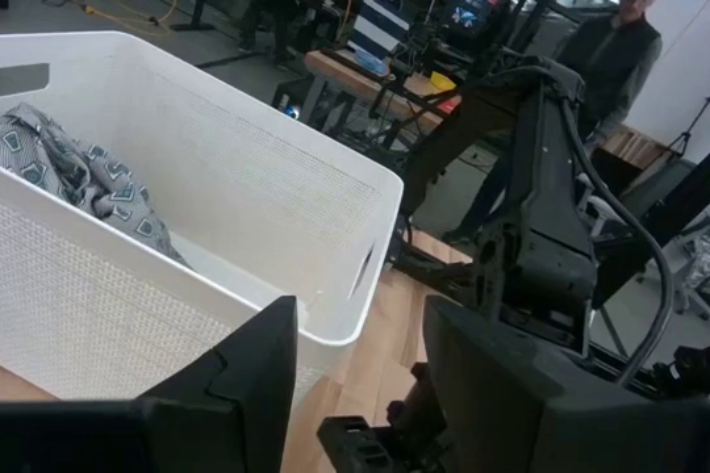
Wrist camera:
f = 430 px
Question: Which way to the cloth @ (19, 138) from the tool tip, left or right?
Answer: left

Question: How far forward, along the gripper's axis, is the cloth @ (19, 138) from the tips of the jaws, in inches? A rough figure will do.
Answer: roughly 10 in

